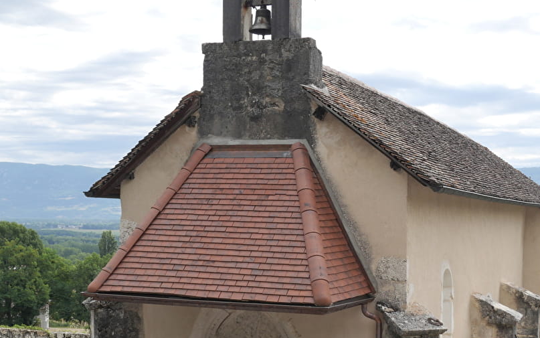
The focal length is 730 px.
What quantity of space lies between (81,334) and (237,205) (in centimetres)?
1426

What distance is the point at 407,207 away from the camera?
1119 centimetres

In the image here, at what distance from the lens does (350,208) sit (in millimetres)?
11569

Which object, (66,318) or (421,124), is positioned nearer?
(421,124)

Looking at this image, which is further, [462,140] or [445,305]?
[462,140]

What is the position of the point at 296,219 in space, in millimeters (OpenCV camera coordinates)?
(401, 758, 10872)

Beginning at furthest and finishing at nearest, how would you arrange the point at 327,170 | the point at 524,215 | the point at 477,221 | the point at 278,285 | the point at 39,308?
the point at 39,308
the point at 524,215
the point at 477,221
the point at 327,170
the point at 278,285

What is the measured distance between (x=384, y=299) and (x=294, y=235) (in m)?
1.79

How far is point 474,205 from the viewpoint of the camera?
1444 cm

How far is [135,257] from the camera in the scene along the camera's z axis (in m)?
11.1

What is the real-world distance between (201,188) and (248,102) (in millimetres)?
1659

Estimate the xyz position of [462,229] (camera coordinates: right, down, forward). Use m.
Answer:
(3.68, 1.15, 13.73)

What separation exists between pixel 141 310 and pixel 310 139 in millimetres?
4002

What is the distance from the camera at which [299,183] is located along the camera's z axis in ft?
37.2

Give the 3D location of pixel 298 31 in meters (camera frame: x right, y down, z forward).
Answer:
(0.48, -2.30, 12.42)

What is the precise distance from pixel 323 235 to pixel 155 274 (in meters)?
2.52

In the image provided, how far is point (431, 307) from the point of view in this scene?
39.5ft

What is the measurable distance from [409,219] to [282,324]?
8.45 ft

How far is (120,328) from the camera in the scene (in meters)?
12.2

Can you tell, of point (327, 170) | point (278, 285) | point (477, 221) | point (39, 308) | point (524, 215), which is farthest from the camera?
point (39, 308)

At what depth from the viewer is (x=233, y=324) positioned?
38.5 ft

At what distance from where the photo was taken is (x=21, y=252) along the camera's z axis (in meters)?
62.7

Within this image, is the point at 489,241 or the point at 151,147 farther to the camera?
the point at 489,241
